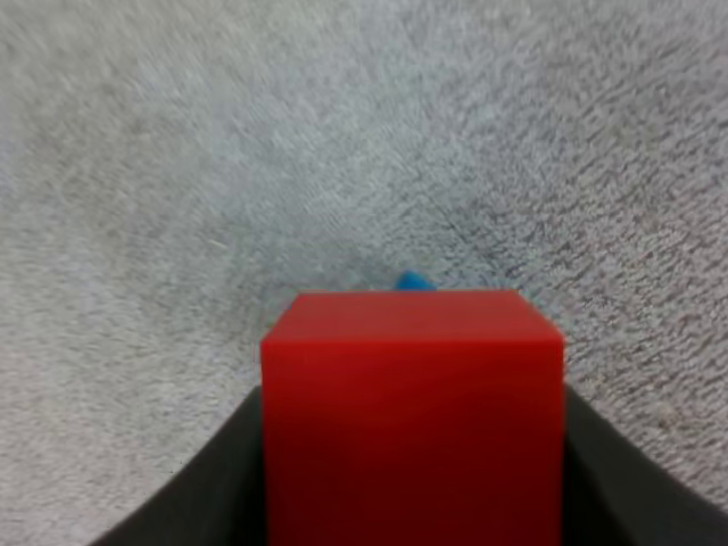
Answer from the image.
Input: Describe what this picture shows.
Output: A bright red block sits close to the camera between dark gripper parts, with a small bit of blue peeking out behind it over a speckled grey surface.
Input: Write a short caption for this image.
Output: A red block held up close above a mottled grey surface.
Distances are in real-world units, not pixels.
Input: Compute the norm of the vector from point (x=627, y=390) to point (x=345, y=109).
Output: about 11cm
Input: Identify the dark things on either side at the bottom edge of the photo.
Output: They appear to be the gripper's fingers.
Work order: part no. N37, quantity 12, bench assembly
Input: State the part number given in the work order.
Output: N37
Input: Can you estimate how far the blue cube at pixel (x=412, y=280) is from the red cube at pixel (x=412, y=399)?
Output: about 10cm
